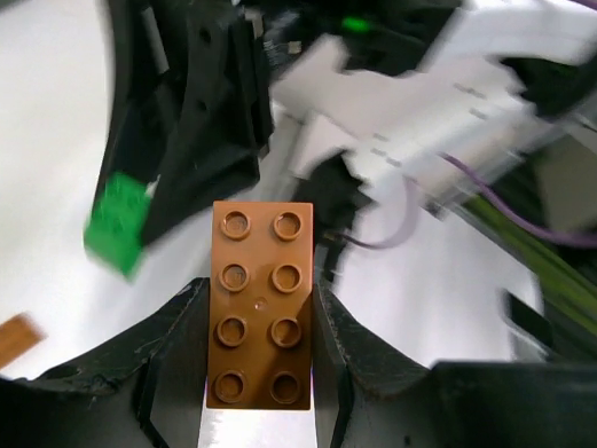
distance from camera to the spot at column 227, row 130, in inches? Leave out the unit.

9.7

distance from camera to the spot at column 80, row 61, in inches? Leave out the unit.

24.0

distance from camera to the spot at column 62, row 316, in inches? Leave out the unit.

16.6

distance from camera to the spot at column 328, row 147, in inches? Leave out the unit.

32.0

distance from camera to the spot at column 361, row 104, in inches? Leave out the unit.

32.2

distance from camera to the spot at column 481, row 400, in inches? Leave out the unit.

1.3

